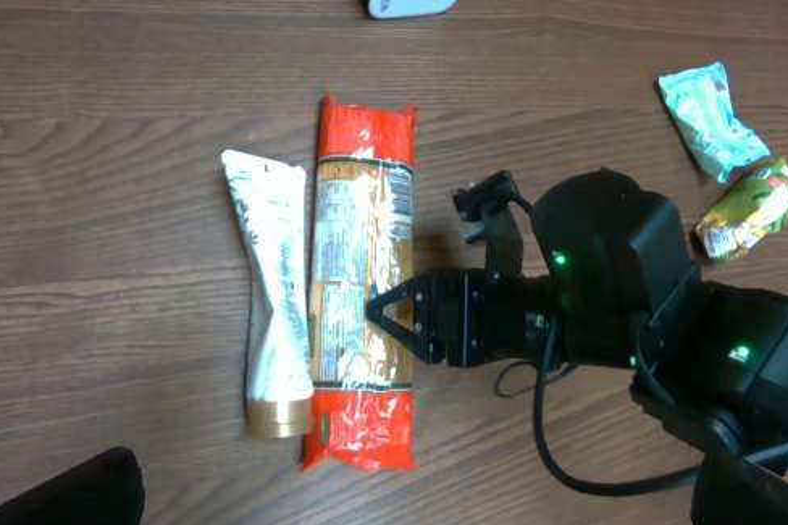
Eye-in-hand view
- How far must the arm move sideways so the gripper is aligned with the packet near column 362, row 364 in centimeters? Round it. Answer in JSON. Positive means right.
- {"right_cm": -4}
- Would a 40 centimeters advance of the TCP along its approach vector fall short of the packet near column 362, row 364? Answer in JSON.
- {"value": false}
